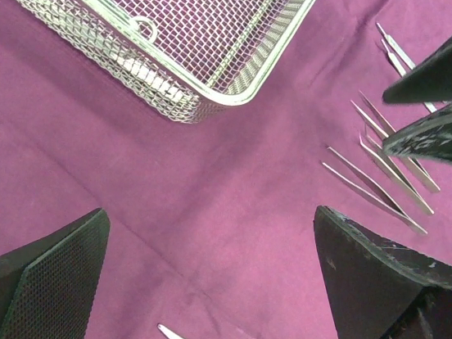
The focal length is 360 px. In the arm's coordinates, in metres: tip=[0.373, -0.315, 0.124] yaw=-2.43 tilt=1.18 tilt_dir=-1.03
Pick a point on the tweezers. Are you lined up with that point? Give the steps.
Tweezers: at (385, 202)
Where the gripper would land if lowered straight down: (156, 235)
Gap right in the picture: about 0.218 m
Gap up in the picture: about 0.037 m
Picture right, in the arm's axes = (cos(yaw), sin(yaw)) = (cos(-2.43), sin(-2.43)) = (-0.757, -0.653)
Picture up, in the arm's axes = (-sin(yaw), cos(yaw)) = (0.653, -0.757)
Move = gap right * picture right + gap up * picture up = 0.218 * (-0.757, -0.653) + 0.037 * (0.653, -0.757) = (-0.141, -0.170) m
New position = tip + move = (0.373, -0.315) + (-0.141, -0.170) = (0.232, -0.485) m
Length of the move = sqrt((-0.141)^2 + (-0.170)^2) = 0.221 m
Lined up (within 0.02 m)? 0.221 >= 0.02, so no
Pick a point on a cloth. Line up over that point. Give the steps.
Cloth: at (11, 141)
Where the gripper would land if lowered straight down: (156, 235)
Gap right in the picture: about -0.095 m
Gap up in the picture: about 0.053 m
Picture right, in the arm's axes = (cos(yaw), sin(yaw)) = (cos(-2.43), sin(-2.43)) = (-0.757, -0.653)
Picture up, in the arm's axes = (-sin(yaw), cos(yaw)) = (0.653, -0.757)
Move = gap right * picture right + gap up * picture up = -0.095 * (-0.757, -0.653) + 0.053 * (0.653, -0.757) = (0.107, 0.022) m
New position = tip + move = (0.373, -0.315) + (0.107, 0.022) = (0.480, -0.293) m
Length of the move = sqrt(0.107^2 + 0.022^2) = 0.109 m
Lined up before the move (within 0.02 m)? 0.109 >= 0.02, so no
